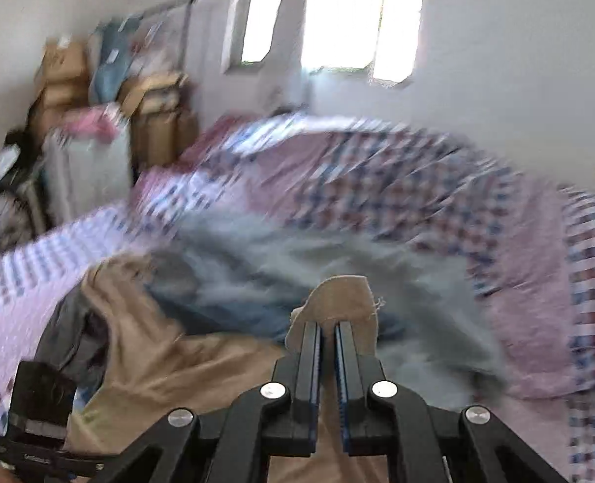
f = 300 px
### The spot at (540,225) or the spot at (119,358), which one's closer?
The spot at (119,358).

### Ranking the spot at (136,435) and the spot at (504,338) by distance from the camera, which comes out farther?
The spot at (504,338).

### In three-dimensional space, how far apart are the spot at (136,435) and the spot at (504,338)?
69.6 centimeters.

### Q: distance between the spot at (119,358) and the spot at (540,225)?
93.4 centimeters.

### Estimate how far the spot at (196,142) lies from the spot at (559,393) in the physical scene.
149.1 centimeters.

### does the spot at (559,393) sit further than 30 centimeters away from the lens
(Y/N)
Y.

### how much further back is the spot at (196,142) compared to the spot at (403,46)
22.4 centimeters.

